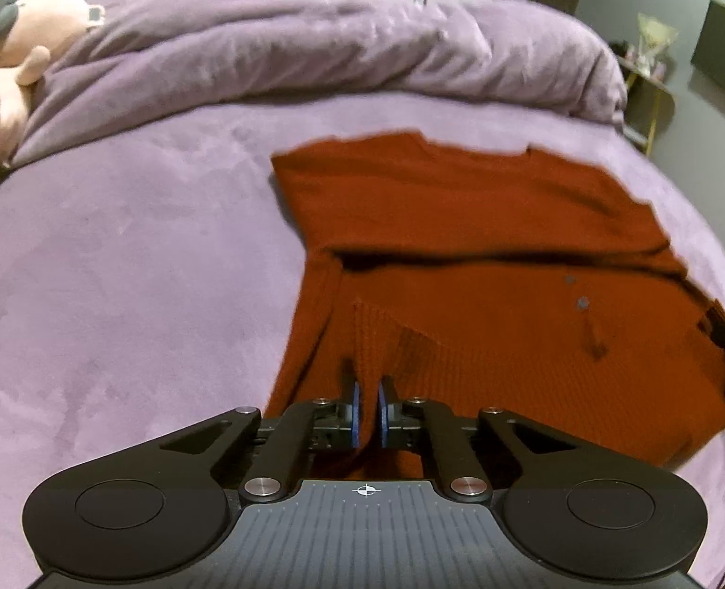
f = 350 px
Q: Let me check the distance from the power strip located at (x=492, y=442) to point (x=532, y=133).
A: Not in frame
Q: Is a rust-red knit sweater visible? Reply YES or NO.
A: YES
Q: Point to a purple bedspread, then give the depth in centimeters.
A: (x=130, y=272), 24.0 cm
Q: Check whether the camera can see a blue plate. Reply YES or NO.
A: NO
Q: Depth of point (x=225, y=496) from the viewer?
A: 5.5 cm
